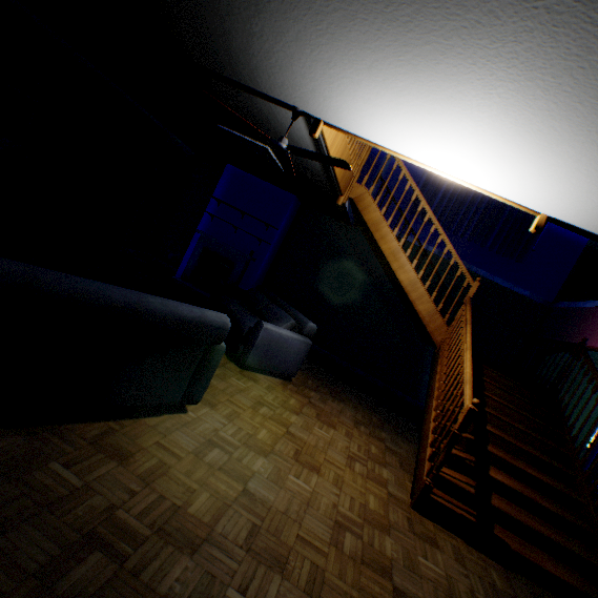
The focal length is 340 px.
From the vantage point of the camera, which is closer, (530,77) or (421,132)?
(530,77)

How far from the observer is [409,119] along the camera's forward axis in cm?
287

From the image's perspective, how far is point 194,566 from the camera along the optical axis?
1.77 meters

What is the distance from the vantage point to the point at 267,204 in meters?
8.45

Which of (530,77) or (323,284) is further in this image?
(323,284)

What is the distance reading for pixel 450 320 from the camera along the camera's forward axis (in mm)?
7913

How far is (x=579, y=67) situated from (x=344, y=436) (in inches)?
159

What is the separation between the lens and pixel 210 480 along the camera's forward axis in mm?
2446

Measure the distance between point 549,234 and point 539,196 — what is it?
19.1ft

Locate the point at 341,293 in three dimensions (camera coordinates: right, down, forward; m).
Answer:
(1.09, -0.13, 8.56)

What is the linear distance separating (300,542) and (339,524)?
0.50m

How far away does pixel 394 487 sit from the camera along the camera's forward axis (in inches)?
143

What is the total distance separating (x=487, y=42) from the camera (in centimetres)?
183

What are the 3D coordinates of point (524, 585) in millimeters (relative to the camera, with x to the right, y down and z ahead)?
(2123, 2692, 2966)

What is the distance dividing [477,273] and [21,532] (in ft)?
27.9

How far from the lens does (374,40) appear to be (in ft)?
7.37

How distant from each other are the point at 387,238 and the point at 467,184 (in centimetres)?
283

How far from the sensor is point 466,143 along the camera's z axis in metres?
2.78

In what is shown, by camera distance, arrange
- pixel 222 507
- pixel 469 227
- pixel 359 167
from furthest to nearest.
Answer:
pixel 469 227, pixel 359 167, pixel 222 507

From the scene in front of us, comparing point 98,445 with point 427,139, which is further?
point 427,139

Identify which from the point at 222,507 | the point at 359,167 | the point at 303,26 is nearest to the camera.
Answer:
the point at 222,507

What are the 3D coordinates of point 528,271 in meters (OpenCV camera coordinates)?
(5.30, -0.63, 7.58)

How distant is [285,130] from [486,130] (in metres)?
2.78
